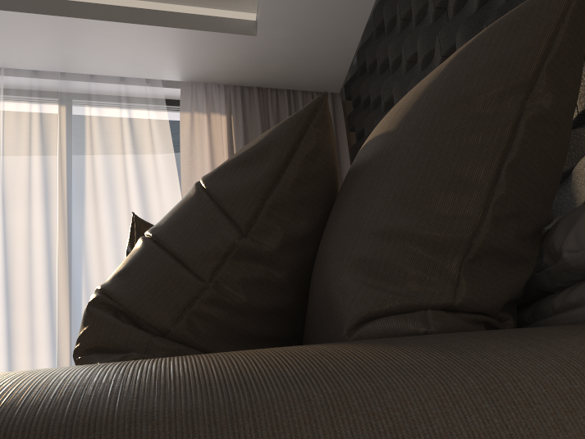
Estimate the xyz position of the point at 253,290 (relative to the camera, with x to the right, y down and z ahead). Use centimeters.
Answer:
(-6, 11, 108)

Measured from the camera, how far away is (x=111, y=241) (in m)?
3.84

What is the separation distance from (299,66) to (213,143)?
0.65 m

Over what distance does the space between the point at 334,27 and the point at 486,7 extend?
152 centimetres

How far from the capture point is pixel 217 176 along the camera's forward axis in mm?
1140

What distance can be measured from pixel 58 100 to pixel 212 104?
0.81 metres

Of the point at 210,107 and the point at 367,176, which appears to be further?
the point at 210,107

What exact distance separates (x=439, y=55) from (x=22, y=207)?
7.32 feet

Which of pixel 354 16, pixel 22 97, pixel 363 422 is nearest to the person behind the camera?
pixel 363 422

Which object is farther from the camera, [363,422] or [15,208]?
[15,208]

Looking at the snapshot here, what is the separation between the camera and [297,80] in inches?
166

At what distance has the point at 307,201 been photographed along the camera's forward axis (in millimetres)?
1089

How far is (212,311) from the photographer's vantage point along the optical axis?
41.9 inches

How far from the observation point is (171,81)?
4.24 m

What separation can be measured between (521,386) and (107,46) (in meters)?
3.60

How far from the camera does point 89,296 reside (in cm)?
371

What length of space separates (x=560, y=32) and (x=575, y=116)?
2.69 ft

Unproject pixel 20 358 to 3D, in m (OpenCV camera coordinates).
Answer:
(-1.27, 0.65, 3.49)

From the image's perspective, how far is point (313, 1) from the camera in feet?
11.3

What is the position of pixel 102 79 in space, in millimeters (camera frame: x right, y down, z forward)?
(-1029, -766, 4060)

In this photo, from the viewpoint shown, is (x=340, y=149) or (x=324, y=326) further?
(x=340, y=149)

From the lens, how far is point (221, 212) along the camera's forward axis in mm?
1098

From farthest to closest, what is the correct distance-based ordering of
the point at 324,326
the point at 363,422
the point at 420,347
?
the point at 324,326, the point at 420,347, the point at 363,422
